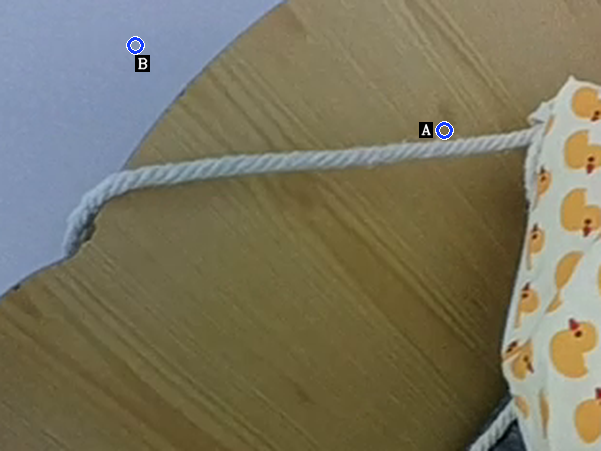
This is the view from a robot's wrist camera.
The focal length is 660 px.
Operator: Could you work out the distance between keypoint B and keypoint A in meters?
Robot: 0.295
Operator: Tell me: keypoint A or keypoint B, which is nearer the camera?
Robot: keypoint A
